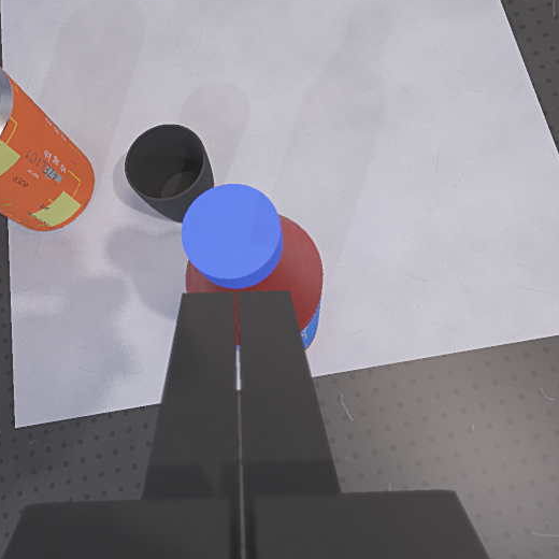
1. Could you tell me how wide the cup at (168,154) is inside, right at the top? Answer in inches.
2.0
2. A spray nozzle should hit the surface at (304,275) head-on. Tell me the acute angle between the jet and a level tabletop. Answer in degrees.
23
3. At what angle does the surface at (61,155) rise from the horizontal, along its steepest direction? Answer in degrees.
90
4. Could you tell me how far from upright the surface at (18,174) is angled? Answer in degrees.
0
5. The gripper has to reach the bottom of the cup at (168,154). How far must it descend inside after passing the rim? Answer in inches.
2.1
